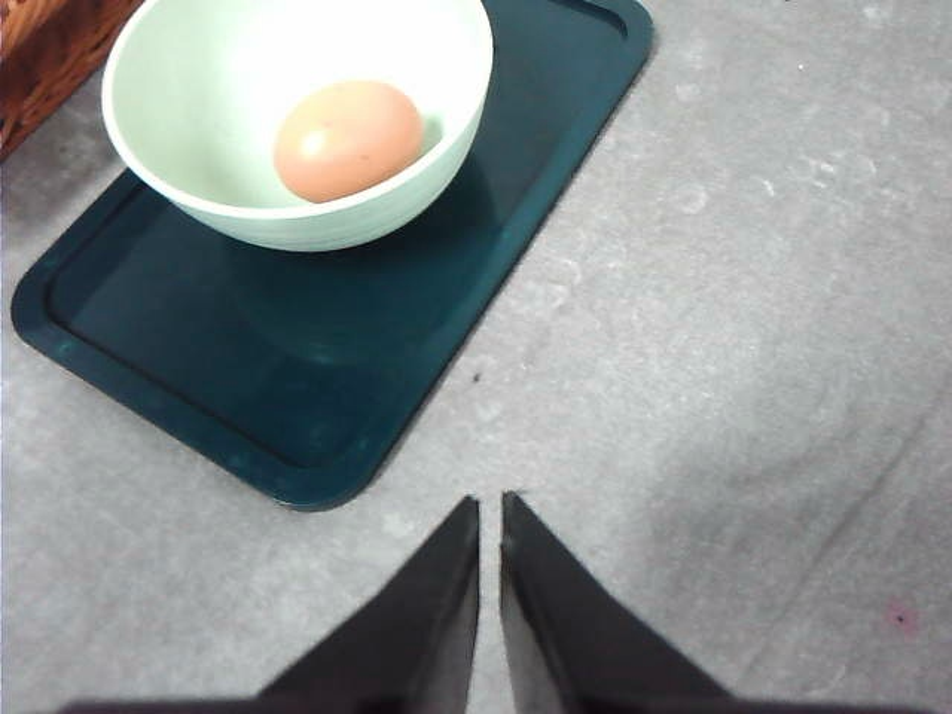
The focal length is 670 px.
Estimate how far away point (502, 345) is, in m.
0.254
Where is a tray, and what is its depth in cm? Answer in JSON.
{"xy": [299, 403], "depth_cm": 24.4}
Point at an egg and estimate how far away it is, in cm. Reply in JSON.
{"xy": [350, 142], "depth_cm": 24.2}
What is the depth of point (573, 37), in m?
0.309
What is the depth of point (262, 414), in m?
0.243
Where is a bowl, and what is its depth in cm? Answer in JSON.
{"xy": [374, 208], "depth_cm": 21.5}
